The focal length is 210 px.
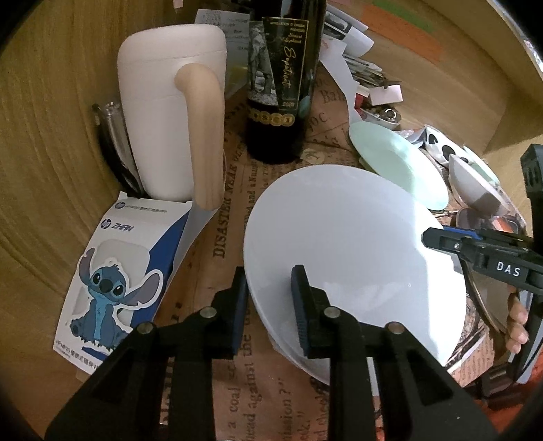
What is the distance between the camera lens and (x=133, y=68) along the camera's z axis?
3.21 inches

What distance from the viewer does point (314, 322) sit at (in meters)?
0.075

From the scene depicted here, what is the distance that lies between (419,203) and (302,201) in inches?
5.07

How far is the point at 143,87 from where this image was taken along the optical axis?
0.092m

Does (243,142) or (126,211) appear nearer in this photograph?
(126,211)

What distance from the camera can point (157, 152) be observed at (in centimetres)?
13.0

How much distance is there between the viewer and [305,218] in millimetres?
160

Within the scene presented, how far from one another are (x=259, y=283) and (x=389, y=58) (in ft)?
1.539

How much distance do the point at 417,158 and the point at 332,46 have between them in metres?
0.232

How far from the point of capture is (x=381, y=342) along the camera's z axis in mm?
64

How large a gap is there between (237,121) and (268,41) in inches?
4.52

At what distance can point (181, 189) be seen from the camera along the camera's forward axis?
159 millimetres

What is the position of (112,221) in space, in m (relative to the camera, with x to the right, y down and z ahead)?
(-0.121, 0.001, 0.128)

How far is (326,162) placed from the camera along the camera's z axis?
0.240 m

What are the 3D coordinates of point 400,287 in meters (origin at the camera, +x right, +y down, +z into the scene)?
(0.107, 0.056, 0.146)

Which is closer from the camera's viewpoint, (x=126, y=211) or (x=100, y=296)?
(x=100, y=296)

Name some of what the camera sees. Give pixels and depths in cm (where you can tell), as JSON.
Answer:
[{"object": "blue cartoon sticker", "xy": [112, 280], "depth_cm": 10.0}, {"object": "pale wooden handle", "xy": [207, 132], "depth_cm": 9.6}, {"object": "dark wine bottle", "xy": [282, 81], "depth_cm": 16.3}, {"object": "wooden counter", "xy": [46, 174]}, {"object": "white plate", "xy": [353, 243], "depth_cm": 16.5}]

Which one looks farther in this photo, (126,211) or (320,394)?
(126,211)
